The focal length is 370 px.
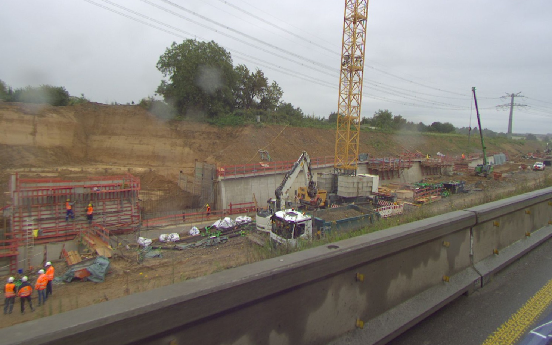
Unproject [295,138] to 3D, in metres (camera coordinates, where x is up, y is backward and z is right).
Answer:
(5.39, -61.31, 3.15)

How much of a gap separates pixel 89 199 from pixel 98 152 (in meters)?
25.8

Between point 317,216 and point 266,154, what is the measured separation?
27.5 meters

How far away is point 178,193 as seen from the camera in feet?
149

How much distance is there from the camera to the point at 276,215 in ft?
81.1

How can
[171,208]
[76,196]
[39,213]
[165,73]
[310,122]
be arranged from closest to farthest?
[39,213] → [76,196] → [171,208] → [165,73] → [310,122]

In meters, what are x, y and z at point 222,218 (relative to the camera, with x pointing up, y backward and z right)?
(-4.05, -33.69, -4.94)

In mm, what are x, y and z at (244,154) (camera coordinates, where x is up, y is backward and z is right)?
(2391, -49755, -4316)

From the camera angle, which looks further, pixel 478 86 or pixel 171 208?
pixel 478 86

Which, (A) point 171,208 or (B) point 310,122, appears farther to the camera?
(B) point 310,122

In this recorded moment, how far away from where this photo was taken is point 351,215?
88.9 ft

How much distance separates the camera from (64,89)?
73.2m

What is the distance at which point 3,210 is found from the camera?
107ft

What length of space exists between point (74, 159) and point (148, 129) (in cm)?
1265

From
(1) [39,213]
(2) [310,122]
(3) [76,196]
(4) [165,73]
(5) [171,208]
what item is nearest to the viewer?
(1) [39,213]

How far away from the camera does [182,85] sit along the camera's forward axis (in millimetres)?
63012

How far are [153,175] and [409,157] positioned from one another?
154ft

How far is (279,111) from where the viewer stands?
67.8 metres

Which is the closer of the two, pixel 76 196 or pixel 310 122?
pixel 76 196

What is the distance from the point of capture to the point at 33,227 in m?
28.8

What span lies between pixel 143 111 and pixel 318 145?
3001 cm

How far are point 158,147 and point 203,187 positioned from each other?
1605 cm

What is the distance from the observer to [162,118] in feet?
200
